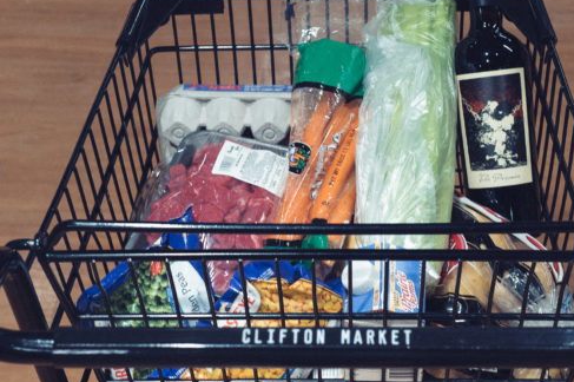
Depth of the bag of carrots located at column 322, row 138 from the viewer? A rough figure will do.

about 1.3 m

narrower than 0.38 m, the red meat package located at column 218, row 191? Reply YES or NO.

YES

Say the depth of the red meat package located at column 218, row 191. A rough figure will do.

about 1.3 m

